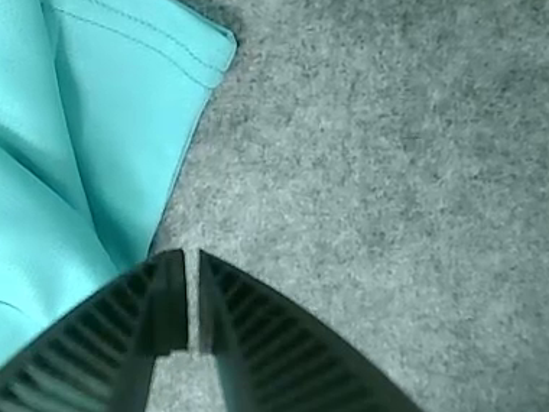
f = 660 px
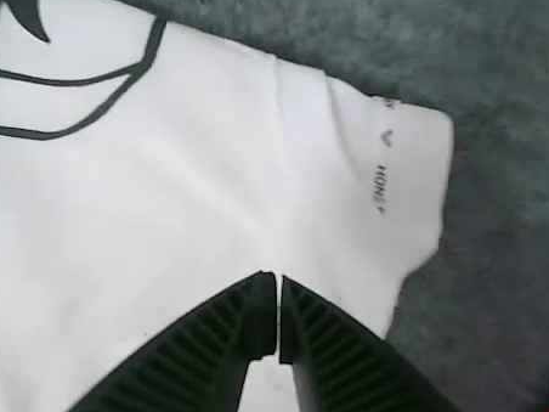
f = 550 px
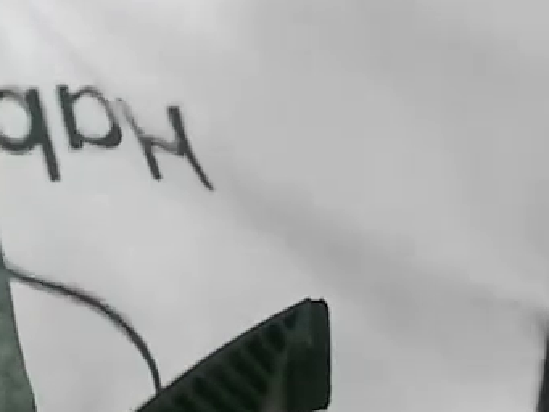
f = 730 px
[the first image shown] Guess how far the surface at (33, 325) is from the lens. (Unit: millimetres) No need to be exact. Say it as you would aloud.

One hundred seventy-five millimetres.

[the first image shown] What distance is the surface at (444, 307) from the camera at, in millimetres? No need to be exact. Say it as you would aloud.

Two hundred two millimetres.

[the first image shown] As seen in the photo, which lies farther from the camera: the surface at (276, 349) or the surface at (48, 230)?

The surface at (48, 230).

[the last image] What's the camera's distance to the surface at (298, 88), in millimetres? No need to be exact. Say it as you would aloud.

One hundred sixty-five millimetres.

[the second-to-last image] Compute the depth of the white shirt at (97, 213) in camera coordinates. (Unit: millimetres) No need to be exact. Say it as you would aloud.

Two hundred twelve millimetres.

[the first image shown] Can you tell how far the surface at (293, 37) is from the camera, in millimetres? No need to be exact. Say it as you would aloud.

One hundred seventy-nine millimetres.

